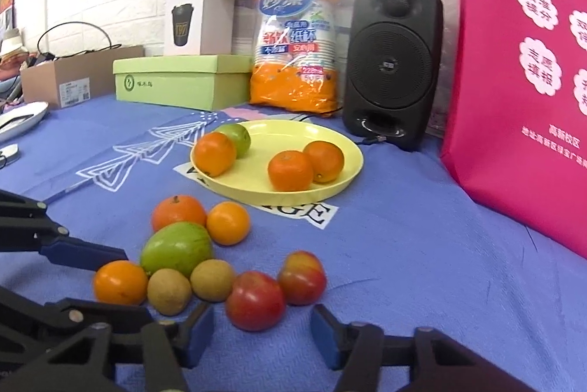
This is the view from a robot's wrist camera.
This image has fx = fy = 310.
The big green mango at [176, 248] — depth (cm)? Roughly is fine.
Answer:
Approximately 18cm.
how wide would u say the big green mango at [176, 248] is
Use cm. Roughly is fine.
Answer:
Approximately 4cm.
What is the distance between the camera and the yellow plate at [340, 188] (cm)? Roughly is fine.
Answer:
Approximately 27cm.
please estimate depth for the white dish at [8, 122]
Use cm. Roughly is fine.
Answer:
Approximately 50cm.
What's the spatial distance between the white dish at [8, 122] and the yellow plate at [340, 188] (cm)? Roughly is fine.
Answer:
Approximately 74cm.
